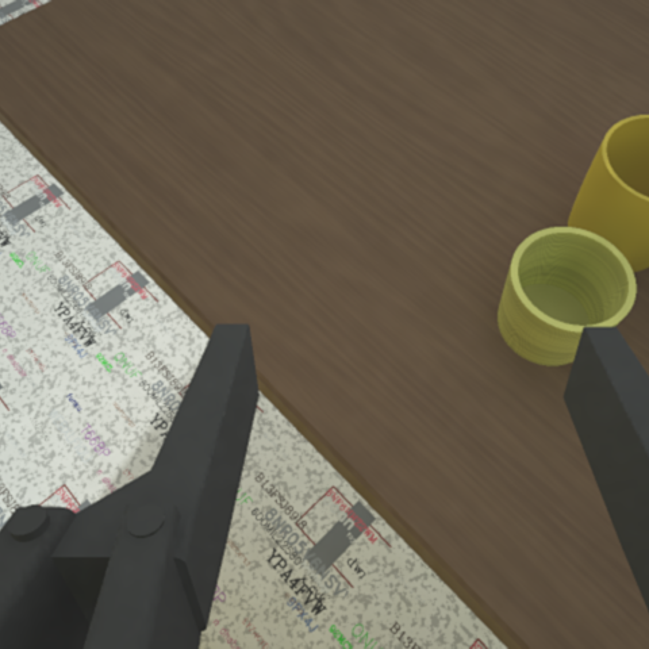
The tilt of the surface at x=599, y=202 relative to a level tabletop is 89°.
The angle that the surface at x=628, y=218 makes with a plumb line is 1°.
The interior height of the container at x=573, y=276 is 36 mm.
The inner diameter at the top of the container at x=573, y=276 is 44 mm.
